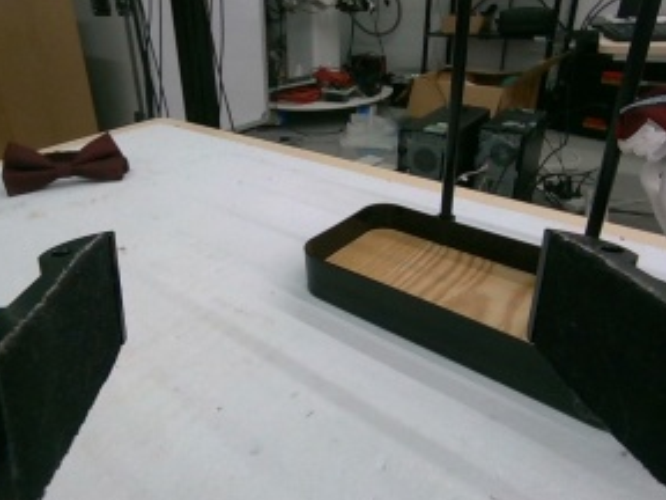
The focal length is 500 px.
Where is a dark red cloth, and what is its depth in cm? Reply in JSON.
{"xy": [33, 167], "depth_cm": 51.5}
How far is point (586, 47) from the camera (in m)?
2.26
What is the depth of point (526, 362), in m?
0.24
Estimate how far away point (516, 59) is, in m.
2.78
